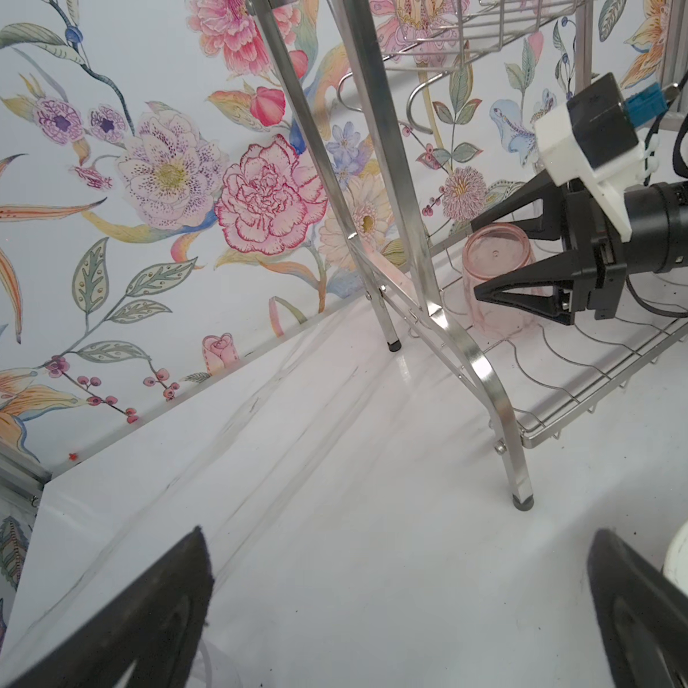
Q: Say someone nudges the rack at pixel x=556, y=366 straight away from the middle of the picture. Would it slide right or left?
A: Right
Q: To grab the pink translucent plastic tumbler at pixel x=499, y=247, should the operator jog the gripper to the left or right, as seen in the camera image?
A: Right
